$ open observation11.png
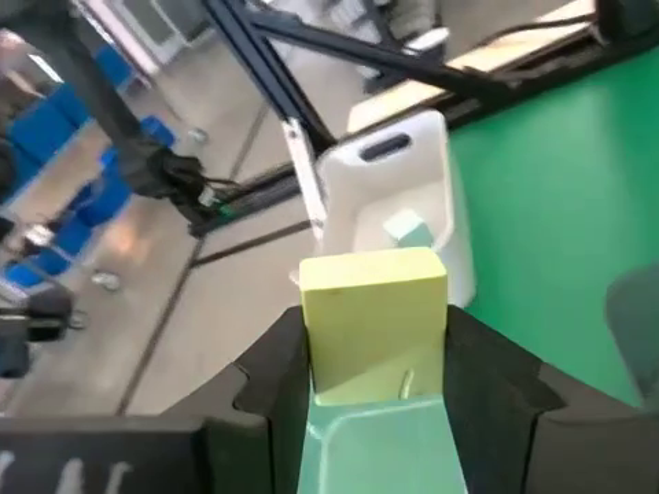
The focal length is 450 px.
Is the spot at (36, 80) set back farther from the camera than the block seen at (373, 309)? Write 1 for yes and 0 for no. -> 1
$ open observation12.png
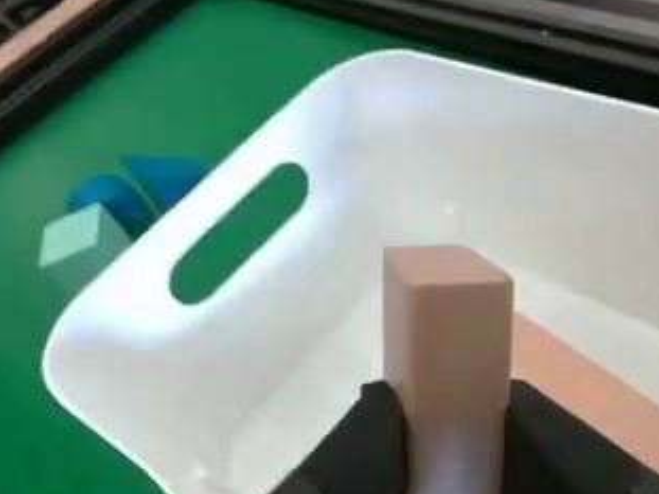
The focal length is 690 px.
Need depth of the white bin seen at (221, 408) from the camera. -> approximately 219 millimeters
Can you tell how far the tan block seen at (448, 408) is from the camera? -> approximately 91 millimeters
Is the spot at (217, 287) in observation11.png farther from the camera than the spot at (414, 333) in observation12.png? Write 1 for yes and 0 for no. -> 1
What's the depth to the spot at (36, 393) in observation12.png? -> approximately 295 millimeters
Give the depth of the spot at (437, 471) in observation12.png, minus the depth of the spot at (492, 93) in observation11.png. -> -404 millimeters
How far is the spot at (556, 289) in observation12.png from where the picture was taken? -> approximately 220 millimeters
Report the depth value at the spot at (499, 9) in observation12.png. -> approximately 328 millimeters
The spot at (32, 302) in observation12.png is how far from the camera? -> approximately 340 millimeters
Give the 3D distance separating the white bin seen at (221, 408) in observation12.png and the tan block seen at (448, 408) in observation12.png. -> approximately 141 millimeters
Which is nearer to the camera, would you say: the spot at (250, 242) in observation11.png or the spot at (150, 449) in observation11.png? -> the spot at (150, 449) in observation11.png
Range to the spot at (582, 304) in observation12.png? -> approximately 214 millimeters
